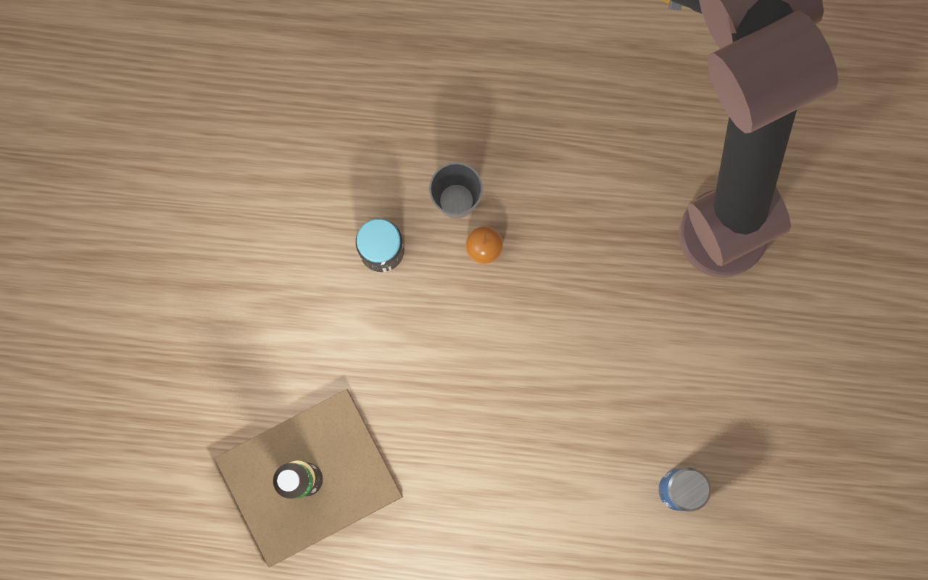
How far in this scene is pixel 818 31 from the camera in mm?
1784

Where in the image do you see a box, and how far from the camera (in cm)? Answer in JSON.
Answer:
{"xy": [341, 466], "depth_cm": 237.9}

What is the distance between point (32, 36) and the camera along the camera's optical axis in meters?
2.508

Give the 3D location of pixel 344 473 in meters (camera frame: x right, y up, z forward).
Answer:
(-0.188, -0.289, 2.378)

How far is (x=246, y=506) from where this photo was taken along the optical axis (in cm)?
237.1

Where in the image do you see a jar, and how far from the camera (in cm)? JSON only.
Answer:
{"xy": [380, 245], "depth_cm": 235.5}

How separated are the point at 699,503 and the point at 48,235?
113.2 cm

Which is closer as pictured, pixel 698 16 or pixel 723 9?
pixel 723 9

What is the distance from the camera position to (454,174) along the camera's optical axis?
7.937 ft

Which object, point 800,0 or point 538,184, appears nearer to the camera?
point 800,0

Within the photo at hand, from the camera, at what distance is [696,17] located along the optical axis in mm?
2510

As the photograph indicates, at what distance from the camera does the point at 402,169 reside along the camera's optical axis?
8.124ft

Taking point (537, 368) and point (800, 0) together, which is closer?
point (800, 0)

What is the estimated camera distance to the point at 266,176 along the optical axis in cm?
247.5

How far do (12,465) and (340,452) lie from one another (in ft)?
1.737

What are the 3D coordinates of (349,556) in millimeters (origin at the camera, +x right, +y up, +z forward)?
(-183, -424, 2392)

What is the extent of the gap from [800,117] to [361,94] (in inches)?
28.60

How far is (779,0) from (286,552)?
1.138m

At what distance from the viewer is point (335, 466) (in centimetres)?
237.9
